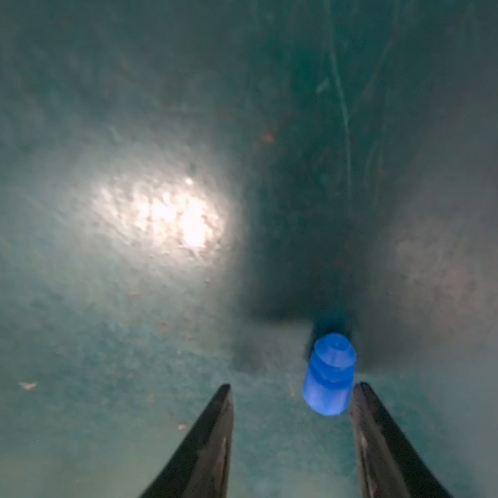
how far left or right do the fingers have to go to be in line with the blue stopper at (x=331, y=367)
0.012 m right
